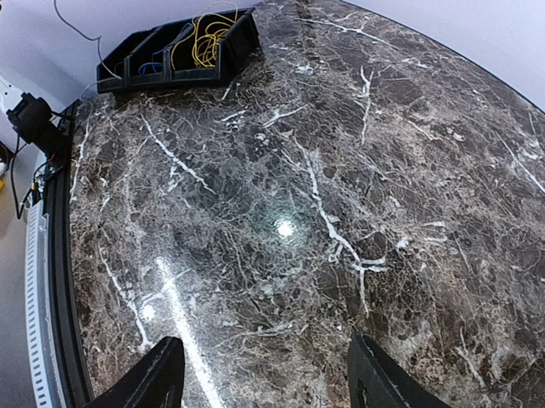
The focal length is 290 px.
Input: State how much farther from the camera point (245, 143) is than point (303, 317). Answer in m.
Output: 0.133 meters
Input: Estimate depth: point (60, 343). Answer in m.
Output: 0.293 meters
Input: I need the actual distance from point (245, 143) to point (468, 108), not the on-screen one. Answer in m.
Output: 0.313 meters
Input: Checking: how far is point (450, 199) from my camera right now? Answer in m.
Output: 0.264 meters
Input: Could you work out the distance between point (365, 85) and point (247, 65)? Answer in m.
Output: 0.221 meters
